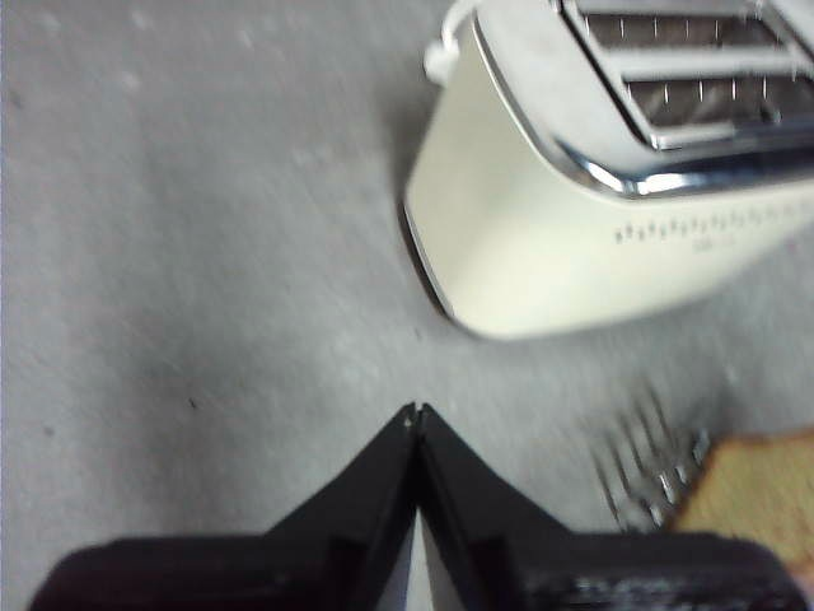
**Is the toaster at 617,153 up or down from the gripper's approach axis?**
Up.

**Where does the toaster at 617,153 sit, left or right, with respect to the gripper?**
Right.

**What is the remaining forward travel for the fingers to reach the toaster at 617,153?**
15.6 cm.

